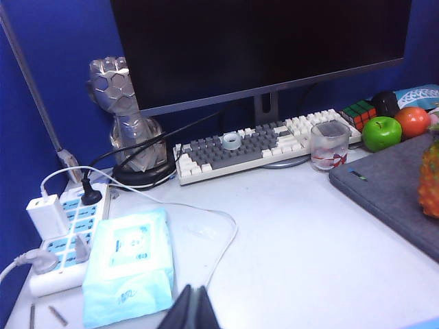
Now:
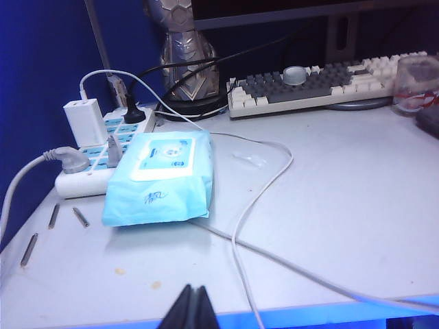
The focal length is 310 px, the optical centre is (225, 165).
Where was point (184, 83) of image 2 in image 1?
[135, 158]
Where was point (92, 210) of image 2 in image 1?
[68, 307]
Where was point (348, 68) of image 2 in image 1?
[274, 129]
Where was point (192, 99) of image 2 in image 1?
[143, 170]
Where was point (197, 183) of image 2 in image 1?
[161, 276]
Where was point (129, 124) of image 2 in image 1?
[87, 206]
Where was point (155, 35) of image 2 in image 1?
[101, 113]
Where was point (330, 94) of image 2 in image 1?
[261, 157]
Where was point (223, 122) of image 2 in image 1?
[174, 188]
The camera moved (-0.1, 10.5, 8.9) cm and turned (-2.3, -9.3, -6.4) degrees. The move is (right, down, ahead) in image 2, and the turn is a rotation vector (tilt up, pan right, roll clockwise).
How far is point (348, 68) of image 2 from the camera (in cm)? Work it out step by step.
In image 1: (274, 129)
Lens distortion: small
Corrected for the turn = (274, 129) rotated by (2.3, 9.3, 6.4) degrees = (332, 123)
Parallax in y = 123 - 68 = 55 px
Pixels from centre = 123 - 165 = -42 px
Depth = (focal length × move down - pixels from centre × move ahead) / parallax = (310 × 10.5 - (-42) × 8.9) / 55 = (3255 - (-373.8)) / 55 = 3628.8 / 55 = 66.0 cm
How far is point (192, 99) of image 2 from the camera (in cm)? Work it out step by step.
In image 1: (143, 170)
Lens distortion: small
Corrected for the turn = (143, 170) rotated by (2.3, 9.3, 6.4) degrees = (196, 151)
Parallax in y = 151 - 99 = 52 px
Pixels from centre = 151 - 165 = -14 px
Depth = (focal length × move down - pixels from centre × move ahead) / parallax = (310 × 10.5 - (-14) × 8.9) / 52 = (3255 - (-124.6)) / 52 = 3379.6 / 52 = 65.0 cm
